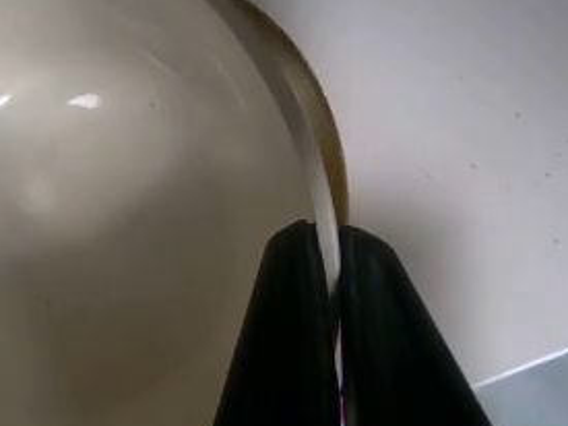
From the lens, the spot at pixel (511, 89) is about 7.6 inches away.
In the real scene, the spot at pixel (180, 187) and the spot at pixel (364, 110) are separated by 2.4 inches, point to point.
Of the two, the spot at pixel (201, 255) and the spot at pixel (385, 168), the farther is the spot at pixel (385, 168).
The spot at pixel (180, 187) appears at a camera distance of 6.7 inches.
The spot at pixel (114, 393) appears at a camera distance of 6.7 inches.
Along the camera's viewing axis, the spot at pixel (364, 110) is 7.9 inches out.
The distance from the camera to the spot at pixel (350, 154) is 7.8 inches.
